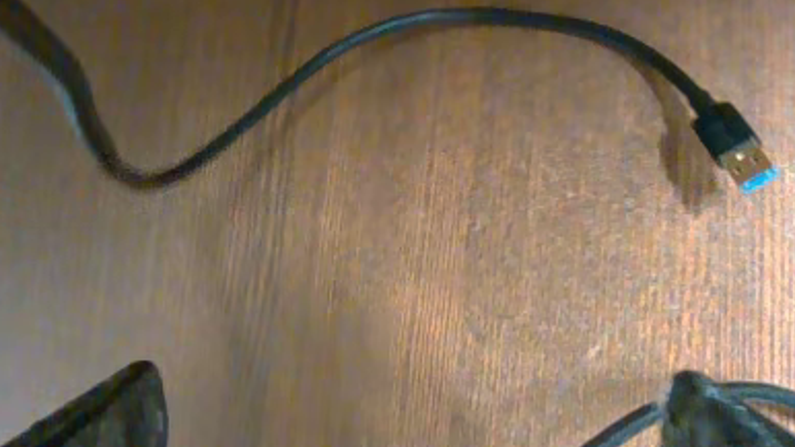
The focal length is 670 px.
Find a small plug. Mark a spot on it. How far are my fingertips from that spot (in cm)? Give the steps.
Where the fingertips would meet: at (419, 400), depth: about 9.5 cm
Small plug: at (726, 134), depth: about 22.8 cm
Forward = object depth - fingertip depth = 22.8 - 9.5 = 13.3 cm
Right of the fingertips: about 10.5 cm
Down from the fingertips: about -4.2 cm
Straight-line distance = sqrt(forward^2 + right^2 + down^2) = sqrt(13.3^2 + 10.5^2 + (-4.2)^2) = 17.5 cm
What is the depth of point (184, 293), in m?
0.37
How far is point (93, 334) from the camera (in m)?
0.40
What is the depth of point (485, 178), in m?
0.29
